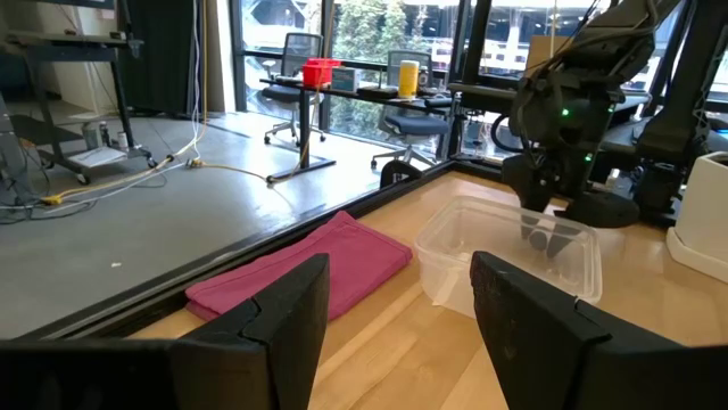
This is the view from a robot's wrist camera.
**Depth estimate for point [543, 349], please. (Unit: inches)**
Close to 2.8 inches.

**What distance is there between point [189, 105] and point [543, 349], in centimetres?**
Approximately 530.2 centimetres.

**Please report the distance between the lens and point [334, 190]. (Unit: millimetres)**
Its depth is about 3062 millimetres.

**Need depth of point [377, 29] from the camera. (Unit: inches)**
I'd estimate 148.8 inches.

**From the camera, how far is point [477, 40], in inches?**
43.8 inches.

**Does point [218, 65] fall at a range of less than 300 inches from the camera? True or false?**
True

